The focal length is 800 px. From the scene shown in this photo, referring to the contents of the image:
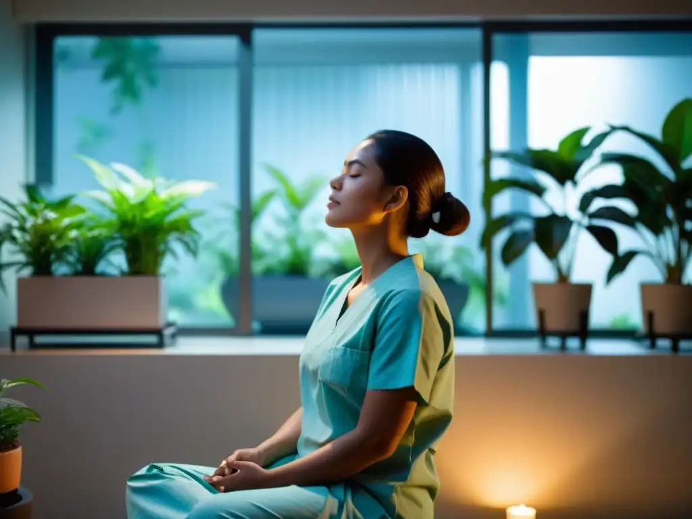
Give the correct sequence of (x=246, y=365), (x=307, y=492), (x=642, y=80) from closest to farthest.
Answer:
(x=307, y=492)
(x=246, y=365)
(x=642, y=80)

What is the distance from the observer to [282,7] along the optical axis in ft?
10.0

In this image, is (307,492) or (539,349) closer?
(307,492)

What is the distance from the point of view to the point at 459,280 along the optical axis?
320 centimetres

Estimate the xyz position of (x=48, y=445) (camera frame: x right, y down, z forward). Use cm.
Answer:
(-100, 63, 269)

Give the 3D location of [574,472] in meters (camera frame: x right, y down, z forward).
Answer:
(0.77, 0.72, 2.68)

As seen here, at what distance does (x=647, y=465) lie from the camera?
267 cm

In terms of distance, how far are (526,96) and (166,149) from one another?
145 cm

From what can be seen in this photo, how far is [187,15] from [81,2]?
401 millimetres

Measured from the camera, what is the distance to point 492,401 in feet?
8.78

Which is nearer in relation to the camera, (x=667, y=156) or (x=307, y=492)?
(x=307, y=492)

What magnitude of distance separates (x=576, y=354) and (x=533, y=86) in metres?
1.12

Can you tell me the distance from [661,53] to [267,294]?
185cm

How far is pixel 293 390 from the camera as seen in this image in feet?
8.84

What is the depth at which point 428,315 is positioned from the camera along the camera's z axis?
1.62m

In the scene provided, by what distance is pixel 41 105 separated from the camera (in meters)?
3.22

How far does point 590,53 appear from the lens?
3.18 meters

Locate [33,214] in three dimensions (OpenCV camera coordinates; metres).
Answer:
(-1.08, -0.16, 2.76)

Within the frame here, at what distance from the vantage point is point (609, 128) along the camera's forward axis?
10.2 feet

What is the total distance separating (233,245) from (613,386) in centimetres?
153

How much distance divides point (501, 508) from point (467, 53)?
175cm

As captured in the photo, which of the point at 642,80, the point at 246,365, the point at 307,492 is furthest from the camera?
the point at 642,80

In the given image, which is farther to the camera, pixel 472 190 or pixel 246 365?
pixel 472 190
